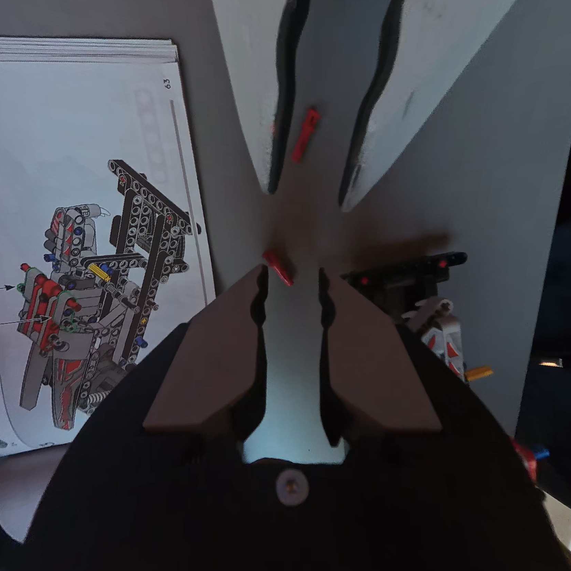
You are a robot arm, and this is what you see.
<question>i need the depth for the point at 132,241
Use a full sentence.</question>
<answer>The estimated depth of the point at 132,241 from the camera is 14.4 cm.</answer>
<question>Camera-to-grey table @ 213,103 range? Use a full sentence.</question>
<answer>The distance between the camera and the grey table @ 213,103 comes out to 13.6 cm.</answer>
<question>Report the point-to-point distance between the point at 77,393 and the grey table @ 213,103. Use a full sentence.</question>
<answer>The vector from the point at 77,393 to the grey table @ 213,103 has a length of 15.8 cm.</answer>
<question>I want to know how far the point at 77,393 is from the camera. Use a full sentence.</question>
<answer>The point at 77,393 lies at roughly 14.2 cm from the camera.</answer>
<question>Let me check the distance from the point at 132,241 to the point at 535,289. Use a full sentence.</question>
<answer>The distance from the point at 132,241 to the point at 535,289 is 26.8 cm.</answer>
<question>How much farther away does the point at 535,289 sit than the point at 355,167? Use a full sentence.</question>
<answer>The depth of the point at 535,289 exceeds that of the point at 355,167 by 12.2 cm.</answer>
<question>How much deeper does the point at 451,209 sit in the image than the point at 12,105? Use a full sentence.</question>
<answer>The distance from the camera to the point at 451,209 minus the distance to the point at 12,105 comes out to 4.6 cm.</answer>
